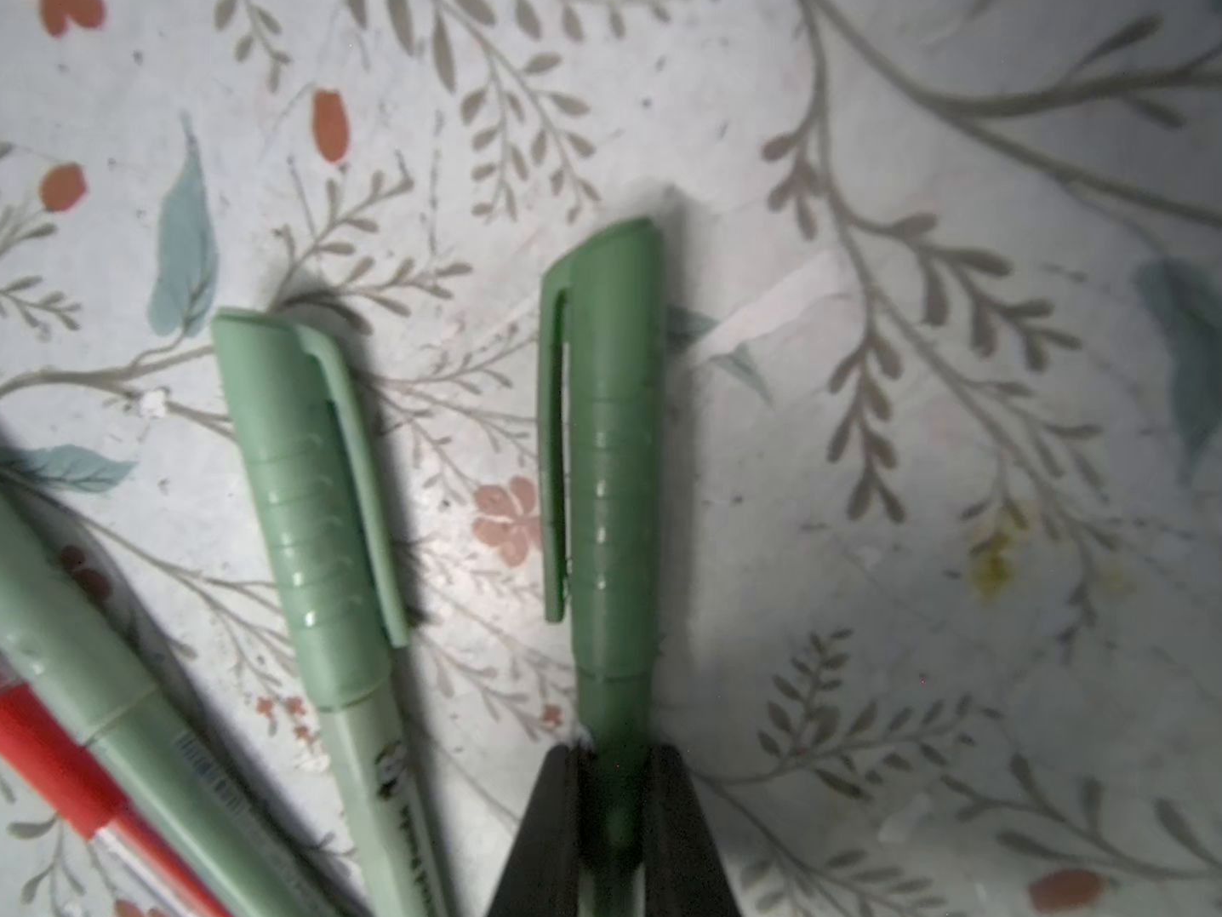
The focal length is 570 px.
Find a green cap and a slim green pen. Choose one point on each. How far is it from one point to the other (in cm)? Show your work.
Green cap: at (286, 378), depth ≈ 8.4 cm
Slim green pen: at (213, 818), depth ≈ 10.1 cm
Difference across the image ≈ 7.4 cm
Depth difference = 10.1 - 8.4 = 1.7 cm
Total distance = √(difference across the image² + depth difference²) = √(7.4² + 1.7²) = 7.6 cm
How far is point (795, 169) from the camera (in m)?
0.078
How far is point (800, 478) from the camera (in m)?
0.084
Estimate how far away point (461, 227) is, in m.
0.085
